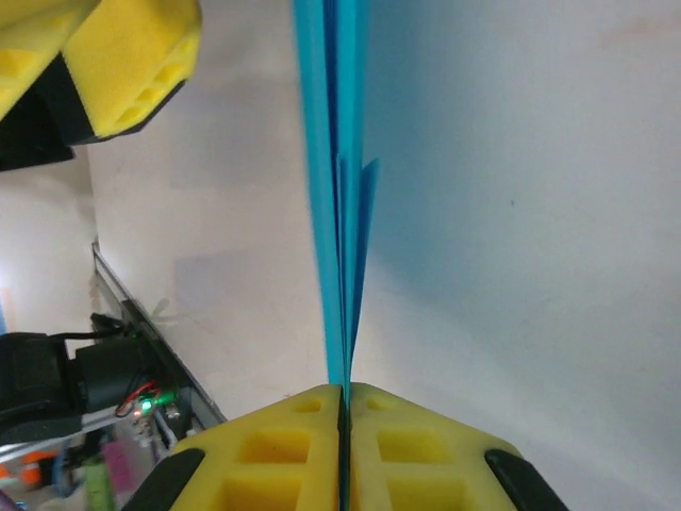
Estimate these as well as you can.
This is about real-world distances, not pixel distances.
Q1. Work out how far the point at [168, 398] is from the point at [301, 322].
A1. 10.2 inches

Q2. how far past the point at [301, 322] is the point at [148, 267], depth-wise
A2. 8.2 inches

Q3. Estimate the distance from the camera to the point at [249, 455].
A3. 2.7 inches

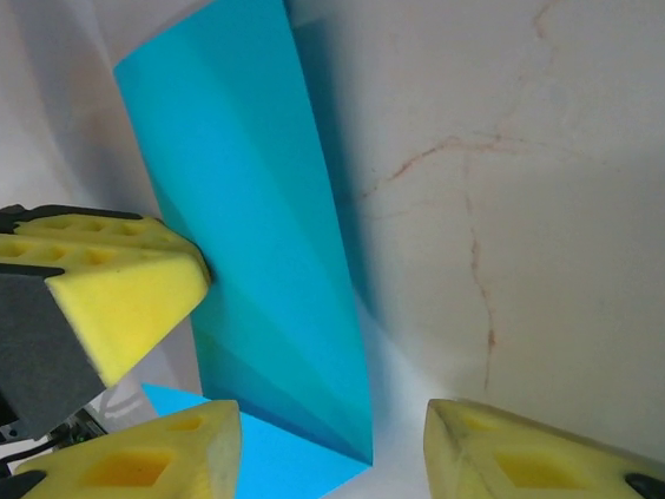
Q4. Work out how far the point at [78, 145] is from the point at [381, 45].
A4. 7.0 inches

Q5. how far past the point at [381, 45] is the point at [78, 145], depth-wise
A5. 5.0 inches

Q6. Estimate the distance from the camera to the point at [527, 438].
A6. 2.9 inches

